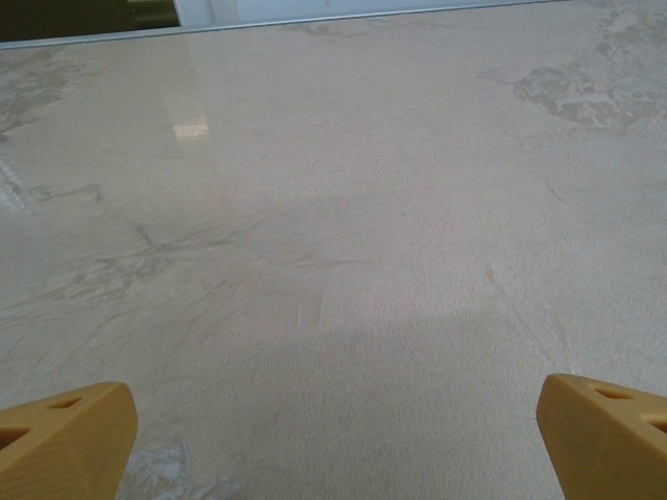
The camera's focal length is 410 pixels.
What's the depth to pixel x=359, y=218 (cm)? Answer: 22 centimetres
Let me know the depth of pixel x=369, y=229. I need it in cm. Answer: 21 centimetres
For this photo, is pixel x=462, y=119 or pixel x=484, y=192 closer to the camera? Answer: pixel x=484, y=192
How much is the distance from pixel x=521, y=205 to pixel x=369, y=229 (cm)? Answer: 9 centimetres
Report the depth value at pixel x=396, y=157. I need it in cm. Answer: 25 centimetres
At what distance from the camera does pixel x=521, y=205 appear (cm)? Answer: 22 centimetres
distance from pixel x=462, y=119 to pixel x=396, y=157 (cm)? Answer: 6 centimetres
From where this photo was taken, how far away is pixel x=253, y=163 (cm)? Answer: 25 centimetres
